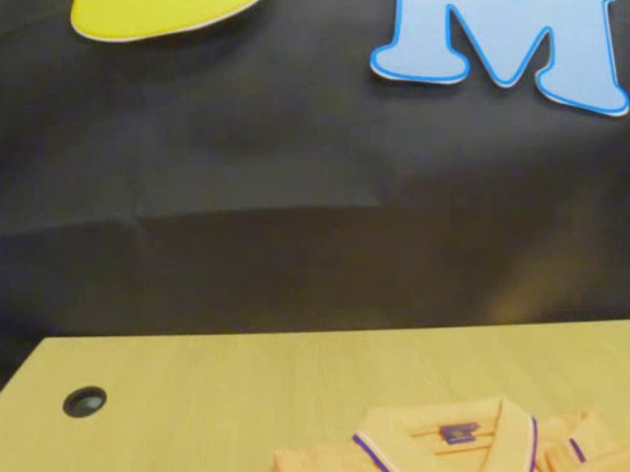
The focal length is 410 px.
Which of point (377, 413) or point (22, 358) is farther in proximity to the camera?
point (22, 358)

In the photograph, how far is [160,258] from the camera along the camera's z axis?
0.513 metres

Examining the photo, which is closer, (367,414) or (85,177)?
(367,414)

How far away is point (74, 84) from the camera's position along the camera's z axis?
44.9 cm

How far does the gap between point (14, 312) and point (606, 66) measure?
987mm

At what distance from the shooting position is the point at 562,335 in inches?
19.37

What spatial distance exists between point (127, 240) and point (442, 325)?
17.83 inches

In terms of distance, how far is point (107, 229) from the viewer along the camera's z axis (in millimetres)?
502

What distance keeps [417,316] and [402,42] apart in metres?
0.411

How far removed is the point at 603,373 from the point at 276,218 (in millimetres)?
478

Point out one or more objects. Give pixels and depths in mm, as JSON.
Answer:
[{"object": "striped collar", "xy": [445, 449], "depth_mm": 295}, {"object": "black cloth wall", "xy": [299, 204], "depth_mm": 492}, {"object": "light wood-grain table", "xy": [145, 457], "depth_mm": 298}]

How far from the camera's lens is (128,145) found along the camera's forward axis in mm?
475

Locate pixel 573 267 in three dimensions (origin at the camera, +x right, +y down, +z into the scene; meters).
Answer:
(0.378, 0.032, 0.513)

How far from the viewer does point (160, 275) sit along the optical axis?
0.519m

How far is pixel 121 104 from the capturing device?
46.1 cm

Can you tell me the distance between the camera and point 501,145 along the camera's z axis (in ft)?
1.526

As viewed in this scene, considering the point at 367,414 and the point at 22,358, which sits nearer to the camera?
the point at 367,414

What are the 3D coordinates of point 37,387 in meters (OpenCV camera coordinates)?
(-0.359, 0.187, 0.393)
